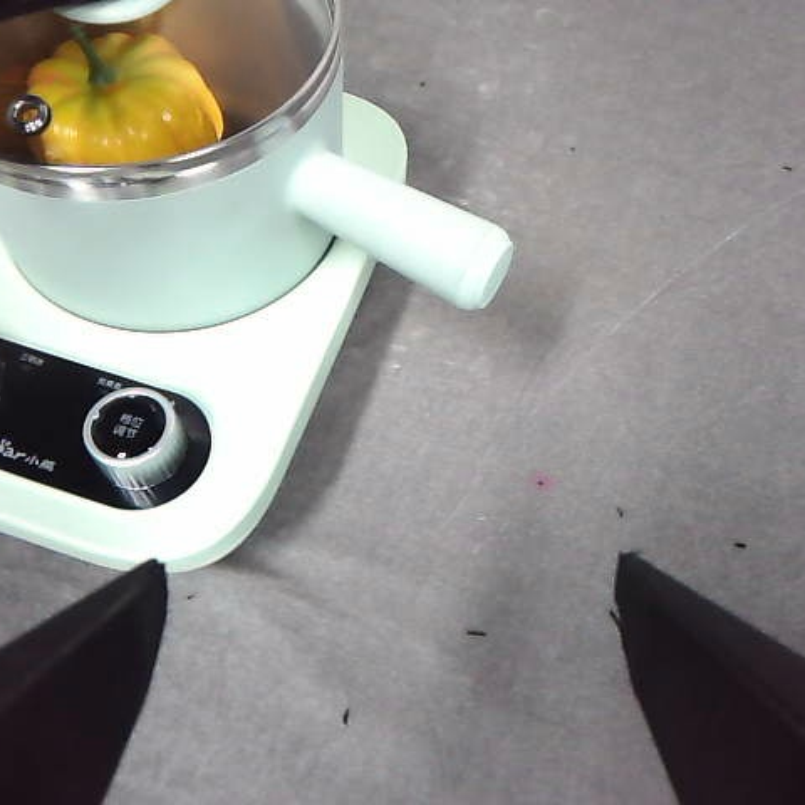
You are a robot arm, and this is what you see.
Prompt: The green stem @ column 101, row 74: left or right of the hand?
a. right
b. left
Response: b. left

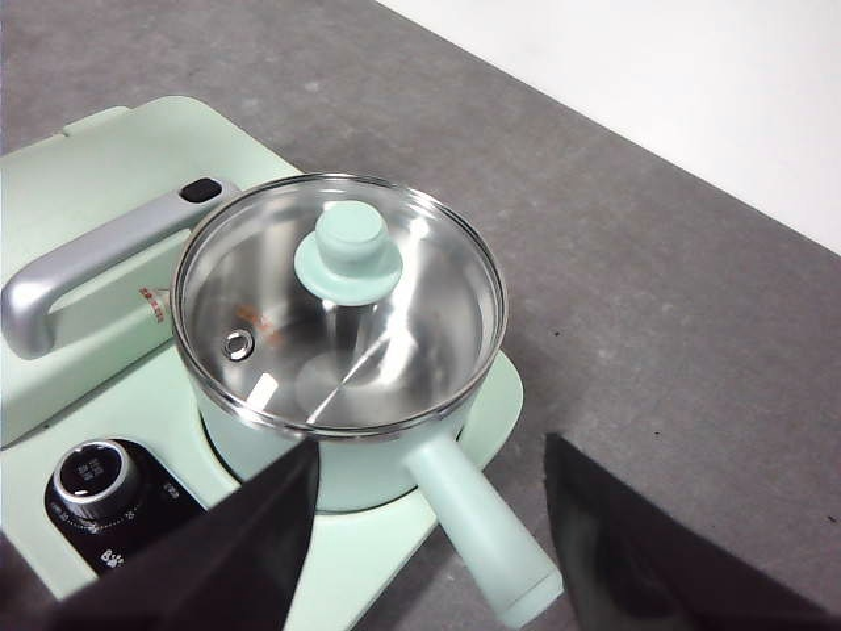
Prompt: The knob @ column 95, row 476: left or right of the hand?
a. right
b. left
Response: b. left

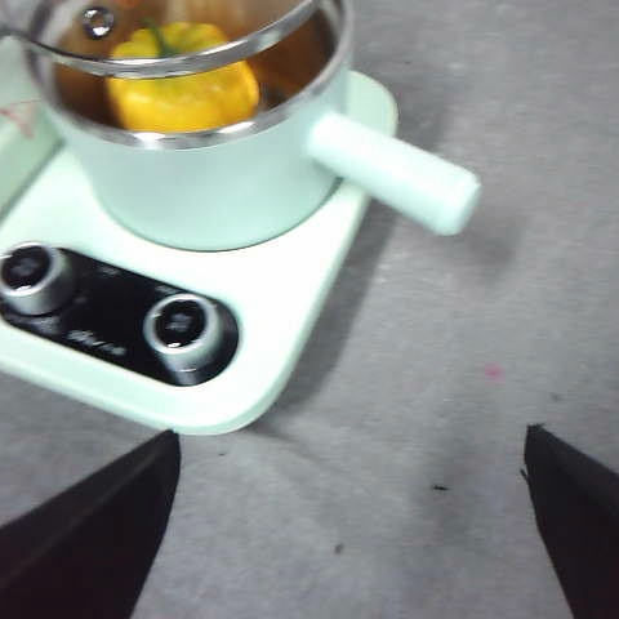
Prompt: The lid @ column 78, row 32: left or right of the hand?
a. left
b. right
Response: a. left

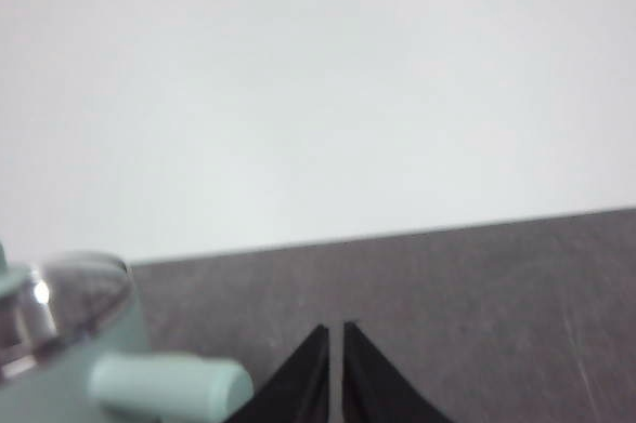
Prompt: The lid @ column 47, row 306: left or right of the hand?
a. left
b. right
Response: a. left

